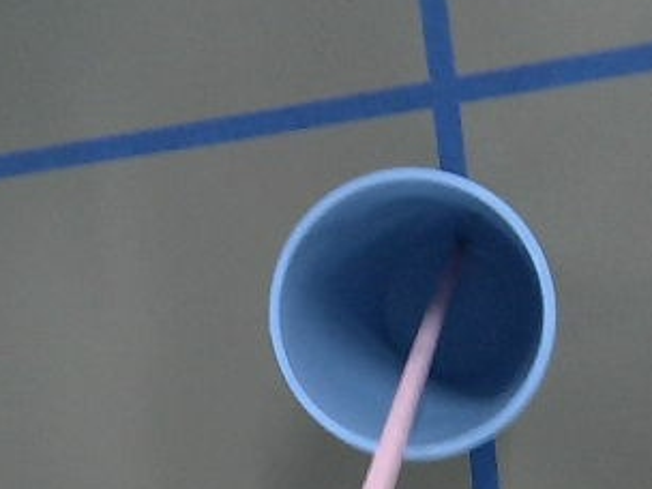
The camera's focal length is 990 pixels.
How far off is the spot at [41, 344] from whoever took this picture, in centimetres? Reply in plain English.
The spot at [41, 344] lies at roughly 41.3cm from the camera.
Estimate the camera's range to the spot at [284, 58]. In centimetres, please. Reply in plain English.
The spot at [284, 58] is at a depth of 39.3cm.
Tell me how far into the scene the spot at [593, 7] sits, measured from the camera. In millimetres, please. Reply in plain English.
Relative to the camera, the spot at [593, 7] sits at a depth of 367mm.
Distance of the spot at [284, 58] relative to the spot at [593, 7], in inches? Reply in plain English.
The spot at [593, 7] and the spot at [284, 58] are 4.5in apart.
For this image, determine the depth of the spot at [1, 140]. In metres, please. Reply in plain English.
From the lens, the spot at [1, 140] is about 0.421m away.
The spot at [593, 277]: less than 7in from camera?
no
